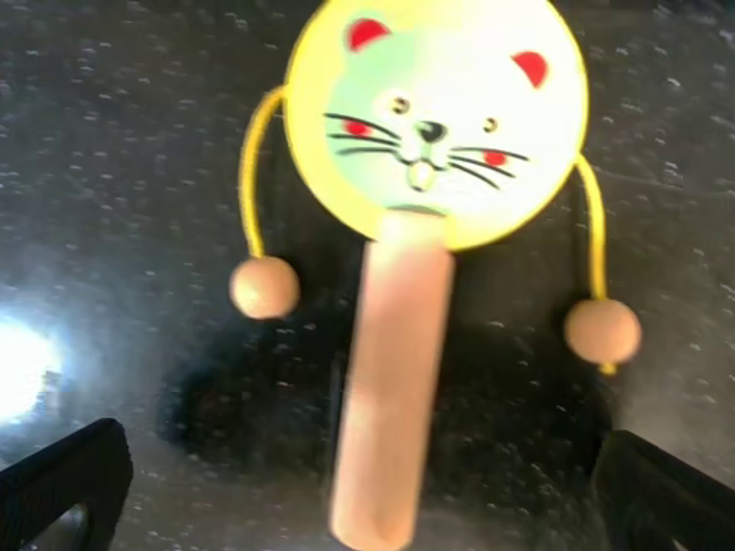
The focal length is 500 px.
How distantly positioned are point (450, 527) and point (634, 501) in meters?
0.035

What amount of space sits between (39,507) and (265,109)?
0.074 meters

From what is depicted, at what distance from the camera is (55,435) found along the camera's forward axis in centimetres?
10.3

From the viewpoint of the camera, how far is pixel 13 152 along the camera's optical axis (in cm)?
9.8

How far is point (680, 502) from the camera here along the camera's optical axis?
72 millimetres

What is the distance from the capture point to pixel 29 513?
68 mm

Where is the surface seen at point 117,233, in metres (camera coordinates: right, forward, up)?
(-0.049, 0.098, 0.008)

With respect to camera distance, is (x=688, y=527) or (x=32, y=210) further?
(x=32, y=210)

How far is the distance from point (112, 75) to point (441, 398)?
89 mm

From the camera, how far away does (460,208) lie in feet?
0.264

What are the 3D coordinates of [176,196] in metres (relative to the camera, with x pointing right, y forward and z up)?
(-0.037, 0.097, 0.015)

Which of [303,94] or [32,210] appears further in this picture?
[32,210]

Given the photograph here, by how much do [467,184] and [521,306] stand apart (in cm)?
2.9

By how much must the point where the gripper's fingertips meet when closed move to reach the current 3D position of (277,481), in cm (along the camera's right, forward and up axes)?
(-1.7, 0.2, -1.0)

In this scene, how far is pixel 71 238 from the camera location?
0.324 feet

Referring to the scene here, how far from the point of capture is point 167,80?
95 millimetres

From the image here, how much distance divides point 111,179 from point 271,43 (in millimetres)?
41

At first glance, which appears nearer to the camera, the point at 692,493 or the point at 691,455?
the point at 692,493

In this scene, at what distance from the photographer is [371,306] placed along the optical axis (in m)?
0.085

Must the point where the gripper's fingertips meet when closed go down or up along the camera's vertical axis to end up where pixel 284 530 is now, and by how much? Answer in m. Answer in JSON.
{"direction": "down", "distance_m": 0.021}

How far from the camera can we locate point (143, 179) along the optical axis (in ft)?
0.318

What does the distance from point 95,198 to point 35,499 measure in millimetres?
55

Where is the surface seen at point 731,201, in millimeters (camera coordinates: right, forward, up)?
(66, 92, 14)

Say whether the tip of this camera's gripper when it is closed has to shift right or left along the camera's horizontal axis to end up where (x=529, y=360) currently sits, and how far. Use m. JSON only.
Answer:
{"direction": "right", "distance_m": 0.032}

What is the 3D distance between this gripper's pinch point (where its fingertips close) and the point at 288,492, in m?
0.020
